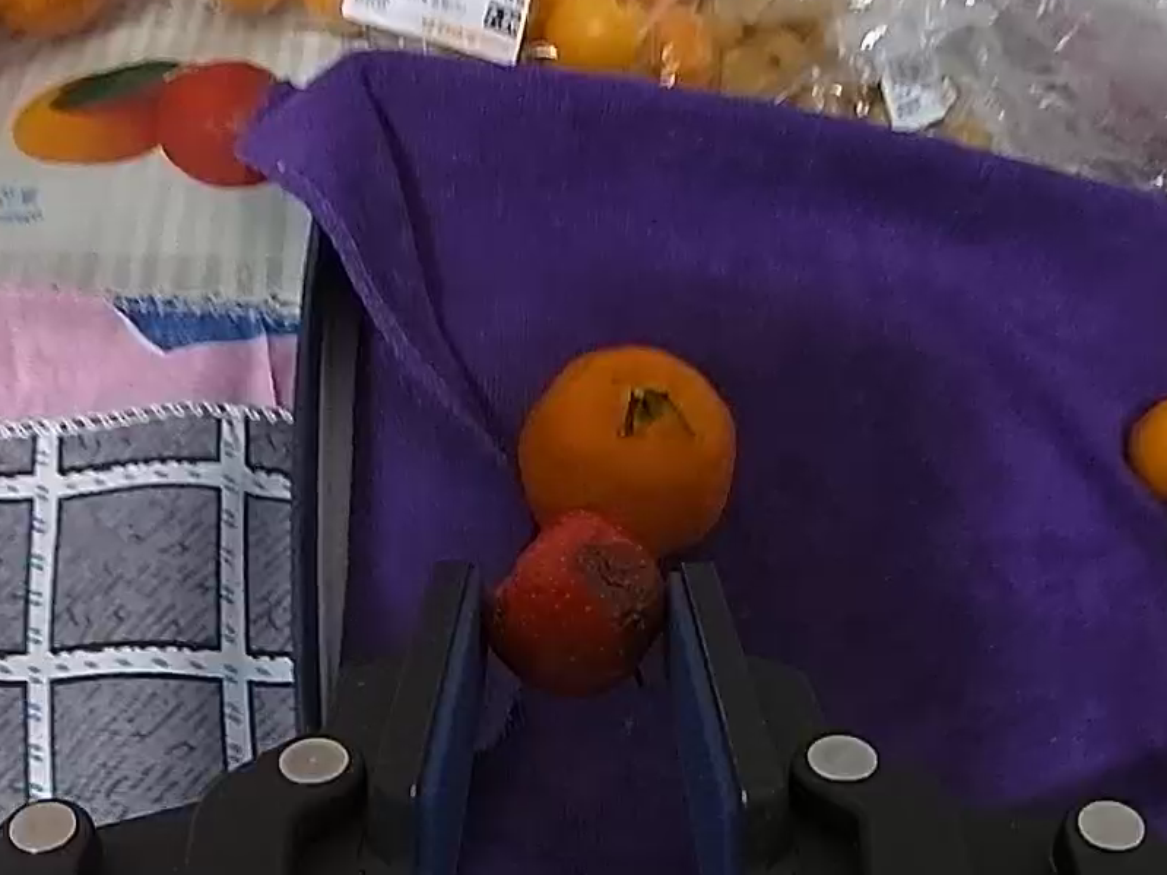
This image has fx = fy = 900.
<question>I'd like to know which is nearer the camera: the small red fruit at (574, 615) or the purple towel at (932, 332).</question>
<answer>The small red fruit</answer>
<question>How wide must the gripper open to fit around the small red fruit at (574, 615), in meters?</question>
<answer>0.02 meters</answer>
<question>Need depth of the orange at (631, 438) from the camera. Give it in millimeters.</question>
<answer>162 millimeters</answer>
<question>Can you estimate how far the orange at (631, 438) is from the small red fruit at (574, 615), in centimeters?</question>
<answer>5 centimeters</answer>
